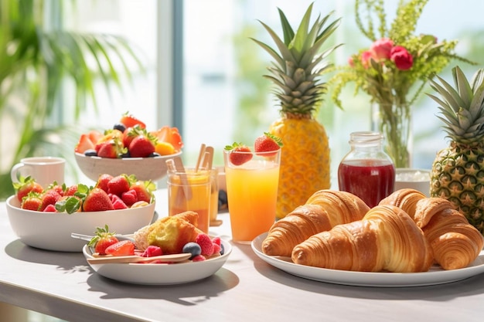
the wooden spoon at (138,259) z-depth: 1.32 meters.
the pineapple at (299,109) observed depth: 1.72 meters.
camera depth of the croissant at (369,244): 1.34 meters.
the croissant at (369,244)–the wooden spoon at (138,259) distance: 0.28 meters.
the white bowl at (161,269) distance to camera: 1.31 meters.
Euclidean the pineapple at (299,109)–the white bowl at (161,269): 0.49 meters.
